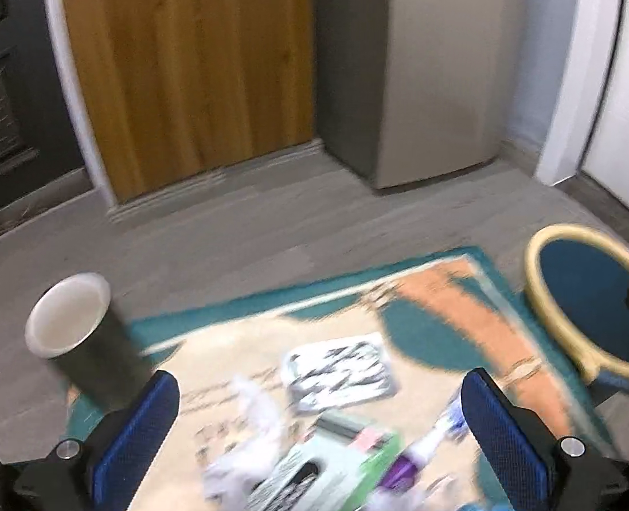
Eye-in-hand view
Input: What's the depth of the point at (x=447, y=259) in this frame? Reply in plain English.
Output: The point at (x=447, y=259) is at a depth of 0.413 metres.
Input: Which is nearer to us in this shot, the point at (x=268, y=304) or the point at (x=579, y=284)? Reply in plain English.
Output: Out of the point at (x=268, y=304) and the point at (x=579, y=284), closest to the camera is the point at (x=268, y=304).
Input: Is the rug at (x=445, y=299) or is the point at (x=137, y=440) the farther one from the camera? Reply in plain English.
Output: Between the rug at (x=445, y=299) and the point at (x=137, y=440), the greater distance from the camera belongs to the rug at (x=445, y=299).
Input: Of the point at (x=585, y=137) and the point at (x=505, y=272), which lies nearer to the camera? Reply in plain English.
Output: Between the point at (x=585, y=137) and the point at (x=505, y=272), the one that comes first in depth is the point at (x=505, y=272).
